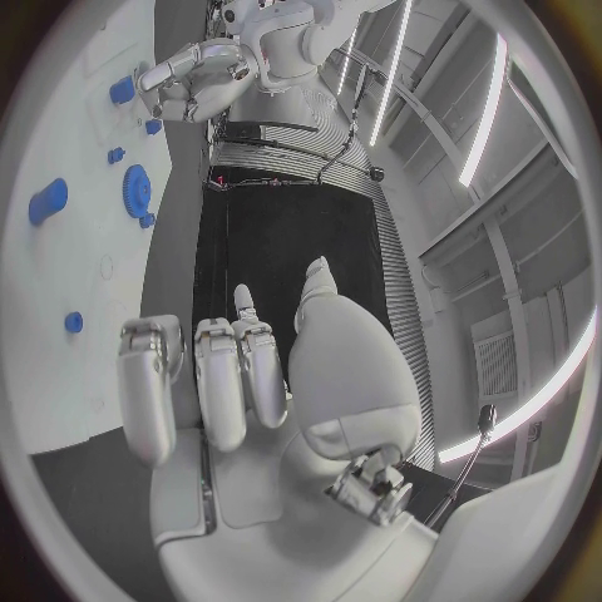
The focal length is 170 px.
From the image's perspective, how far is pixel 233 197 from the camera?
3.084 ft

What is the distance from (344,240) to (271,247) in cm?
55.9

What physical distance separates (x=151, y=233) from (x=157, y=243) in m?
0.037

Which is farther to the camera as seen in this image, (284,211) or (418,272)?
(418,272)

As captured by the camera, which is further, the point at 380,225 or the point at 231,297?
the point at 380,225

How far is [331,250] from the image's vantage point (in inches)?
45.23

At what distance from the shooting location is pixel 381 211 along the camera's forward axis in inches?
60.18

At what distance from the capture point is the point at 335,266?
3.743 ft

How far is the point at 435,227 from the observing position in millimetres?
1962

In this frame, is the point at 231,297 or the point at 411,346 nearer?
the point at 231,297

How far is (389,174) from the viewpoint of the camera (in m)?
2.032

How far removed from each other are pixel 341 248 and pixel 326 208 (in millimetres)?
269

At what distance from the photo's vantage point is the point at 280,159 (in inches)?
42.51

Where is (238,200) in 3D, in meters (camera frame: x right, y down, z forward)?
(-0.357, -0.505, 0.951)

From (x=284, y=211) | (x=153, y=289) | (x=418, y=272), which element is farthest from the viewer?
(x=418, y=272)

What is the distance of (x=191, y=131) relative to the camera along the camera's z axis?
0.351 meters

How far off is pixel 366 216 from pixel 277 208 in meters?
0.800

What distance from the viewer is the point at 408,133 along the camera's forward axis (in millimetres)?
2135

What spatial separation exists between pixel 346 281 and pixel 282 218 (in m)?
0.558

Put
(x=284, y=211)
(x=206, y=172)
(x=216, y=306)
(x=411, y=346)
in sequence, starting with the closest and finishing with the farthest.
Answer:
(x=206, y=172)
(x=216, y=306)
(x=284, y=211)
(x=411, y=346)

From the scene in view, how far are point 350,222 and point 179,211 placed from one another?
119.4cm

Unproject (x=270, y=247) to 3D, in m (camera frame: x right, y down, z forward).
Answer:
(-0.156, -0.256, 0.989)

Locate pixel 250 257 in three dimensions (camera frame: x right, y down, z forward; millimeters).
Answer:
(-264, -199, 939)
